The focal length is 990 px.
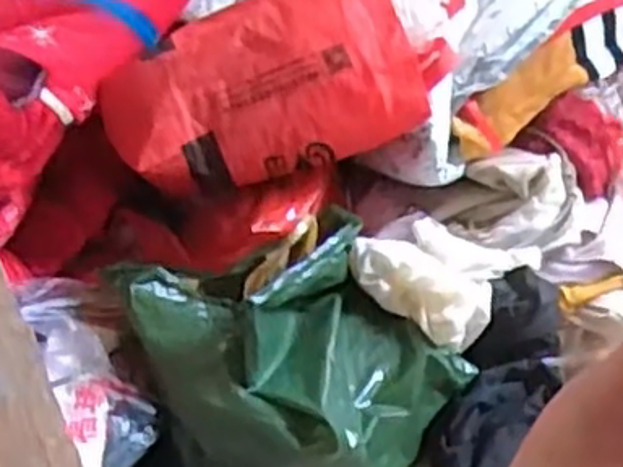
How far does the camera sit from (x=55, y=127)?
1.187 m

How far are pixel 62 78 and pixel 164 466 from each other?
1.517ft

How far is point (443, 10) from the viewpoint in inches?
51.36

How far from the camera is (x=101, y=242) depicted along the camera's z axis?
4.518ft

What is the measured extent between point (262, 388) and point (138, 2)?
1.718ft

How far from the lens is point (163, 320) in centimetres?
111.3

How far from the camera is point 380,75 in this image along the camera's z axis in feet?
4.083

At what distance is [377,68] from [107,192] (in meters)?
0.398

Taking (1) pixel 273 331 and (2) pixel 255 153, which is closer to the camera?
(1) pixel 273 331

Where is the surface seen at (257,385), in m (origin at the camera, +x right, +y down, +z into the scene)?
(-0.059, 0.166, 1.083)

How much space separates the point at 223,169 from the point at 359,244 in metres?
0.196

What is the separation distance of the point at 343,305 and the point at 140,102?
0.344 meters

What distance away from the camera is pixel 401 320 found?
122.3cm

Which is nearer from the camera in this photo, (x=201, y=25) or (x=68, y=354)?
(x=68, y=354)

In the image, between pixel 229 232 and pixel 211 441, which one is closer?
pixel 211 441

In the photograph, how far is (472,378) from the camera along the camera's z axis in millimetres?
1225

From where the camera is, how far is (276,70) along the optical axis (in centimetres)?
123.8

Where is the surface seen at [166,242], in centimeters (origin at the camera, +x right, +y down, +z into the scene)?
(-19.0, 1.3, 132.7)

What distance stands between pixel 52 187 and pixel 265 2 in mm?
358

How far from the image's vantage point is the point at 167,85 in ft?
4.005

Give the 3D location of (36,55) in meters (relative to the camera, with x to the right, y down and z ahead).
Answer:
(-0.313, -0.202, 1.183)
